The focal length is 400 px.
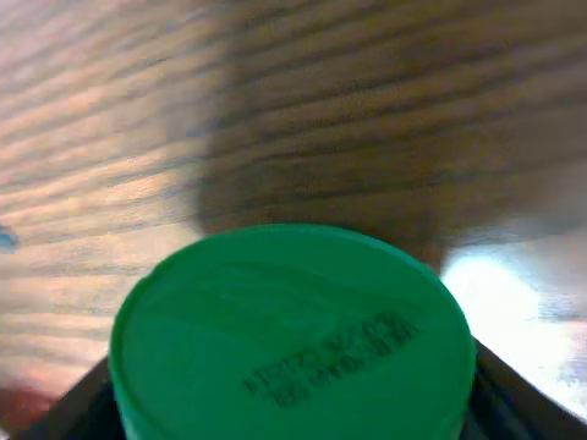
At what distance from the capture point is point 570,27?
73 mm

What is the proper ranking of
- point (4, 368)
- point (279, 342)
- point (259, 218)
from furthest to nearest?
point (4, 368) > point (259, 218) > point (279, 342)

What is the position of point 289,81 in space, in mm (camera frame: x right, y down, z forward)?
(-1, -31, 89)

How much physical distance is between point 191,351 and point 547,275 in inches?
3.28

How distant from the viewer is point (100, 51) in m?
0.097

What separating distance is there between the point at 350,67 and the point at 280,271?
4.6 cm

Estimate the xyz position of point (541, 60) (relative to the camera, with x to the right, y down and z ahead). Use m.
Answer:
(0.047, -0.030, 0.076)

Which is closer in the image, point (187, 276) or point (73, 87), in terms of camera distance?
point (187, 276)

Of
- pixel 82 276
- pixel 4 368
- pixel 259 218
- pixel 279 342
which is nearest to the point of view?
pixel 279 342

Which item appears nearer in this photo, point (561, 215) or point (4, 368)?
point (561, 215)

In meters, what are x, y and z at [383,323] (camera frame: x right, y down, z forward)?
(0.016, 0.018, 0.070)

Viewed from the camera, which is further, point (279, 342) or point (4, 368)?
point (4, 368)

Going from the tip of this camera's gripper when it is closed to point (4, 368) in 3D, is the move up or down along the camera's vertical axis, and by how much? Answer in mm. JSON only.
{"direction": "down", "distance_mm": 37}

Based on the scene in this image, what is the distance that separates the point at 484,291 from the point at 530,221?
0.070 ft

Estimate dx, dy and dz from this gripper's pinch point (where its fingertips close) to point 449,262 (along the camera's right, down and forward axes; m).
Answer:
(0.042, -0.024, 0.005)

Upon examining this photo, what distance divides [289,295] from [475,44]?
0.060 meters

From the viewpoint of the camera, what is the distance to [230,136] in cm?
9.9

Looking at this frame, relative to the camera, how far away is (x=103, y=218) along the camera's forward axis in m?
0.122

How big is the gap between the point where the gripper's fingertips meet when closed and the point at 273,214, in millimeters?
38

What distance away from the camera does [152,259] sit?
12.5 cm

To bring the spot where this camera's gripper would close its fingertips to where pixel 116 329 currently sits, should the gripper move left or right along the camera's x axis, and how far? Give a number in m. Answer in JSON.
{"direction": "left", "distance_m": 0.027}

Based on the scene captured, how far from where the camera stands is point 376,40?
0.081m

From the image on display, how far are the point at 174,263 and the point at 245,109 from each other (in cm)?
4.1

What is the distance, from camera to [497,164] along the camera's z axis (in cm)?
8.7

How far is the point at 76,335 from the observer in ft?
0.510

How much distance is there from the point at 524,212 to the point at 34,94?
5.09 inches

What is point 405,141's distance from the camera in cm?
8.9
